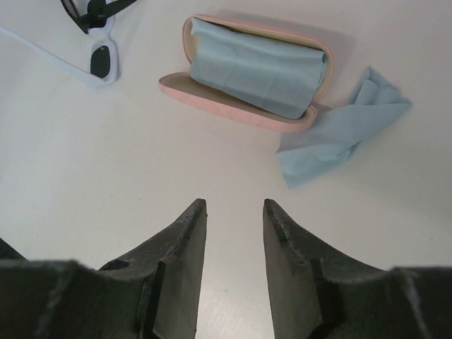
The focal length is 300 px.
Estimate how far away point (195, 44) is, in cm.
32.0
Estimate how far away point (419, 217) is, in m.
0.255
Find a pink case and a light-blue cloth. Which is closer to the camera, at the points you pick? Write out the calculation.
Pink case: at (179, 86), depth ~ 30.3 cm
Light-blue cloth: at (315, 150), depth ~ 26.9 cm
Comparison: 26.9 < 30.3
Answer: light-blue cloth
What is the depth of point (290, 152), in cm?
27.7
